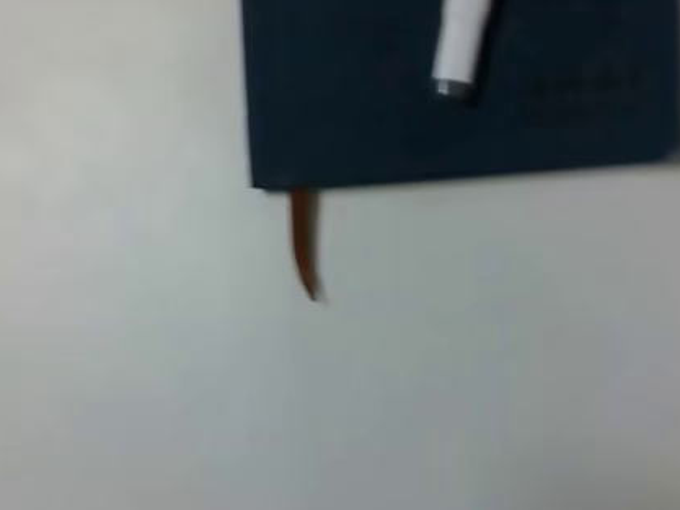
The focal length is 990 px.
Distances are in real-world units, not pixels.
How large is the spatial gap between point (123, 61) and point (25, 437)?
154mm

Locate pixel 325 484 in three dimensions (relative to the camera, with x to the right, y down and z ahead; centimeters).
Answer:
(-0.6, 8.9, 38.1)

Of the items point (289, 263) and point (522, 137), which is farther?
point (289, 263)

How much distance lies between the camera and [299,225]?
38.3 cm

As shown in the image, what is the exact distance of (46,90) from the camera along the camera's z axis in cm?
39.7

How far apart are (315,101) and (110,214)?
94mm

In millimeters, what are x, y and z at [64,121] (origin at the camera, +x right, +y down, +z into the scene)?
(-109, -53, 396)

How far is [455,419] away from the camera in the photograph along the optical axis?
0.377m

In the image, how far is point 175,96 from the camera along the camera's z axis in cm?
39.2

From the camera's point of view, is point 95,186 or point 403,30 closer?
point 403,30

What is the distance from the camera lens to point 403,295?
1.248 ft

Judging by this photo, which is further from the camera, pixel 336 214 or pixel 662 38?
pixel 336 214

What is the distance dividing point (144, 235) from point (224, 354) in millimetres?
57

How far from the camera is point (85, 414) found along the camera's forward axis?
39.1cm

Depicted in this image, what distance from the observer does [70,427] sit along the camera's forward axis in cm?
39.2

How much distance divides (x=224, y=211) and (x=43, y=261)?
0.076 m

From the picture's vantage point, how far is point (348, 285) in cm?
38.3

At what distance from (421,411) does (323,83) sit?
129 millimetres

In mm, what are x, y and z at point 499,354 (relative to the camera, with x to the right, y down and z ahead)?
(61, 38, 376)

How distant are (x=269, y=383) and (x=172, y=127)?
0.353 feet

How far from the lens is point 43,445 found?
392mm
